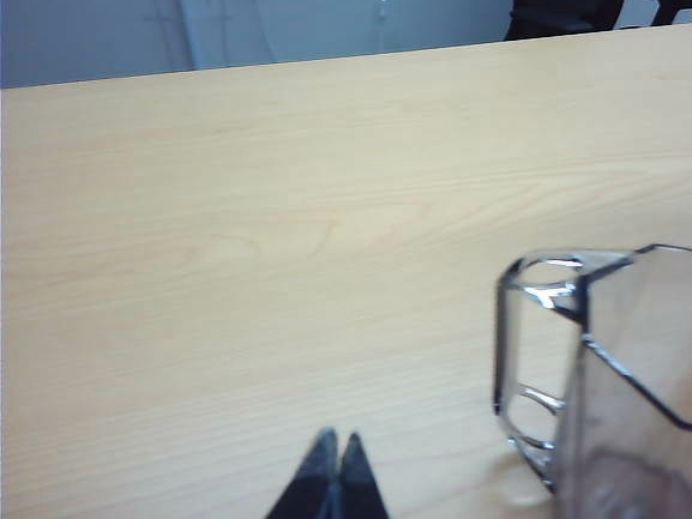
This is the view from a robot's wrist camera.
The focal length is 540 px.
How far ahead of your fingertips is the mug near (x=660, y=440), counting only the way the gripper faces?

3.1cm

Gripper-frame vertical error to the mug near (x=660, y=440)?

3.2cm down

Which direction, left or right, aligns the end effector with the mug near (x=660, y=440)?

Right

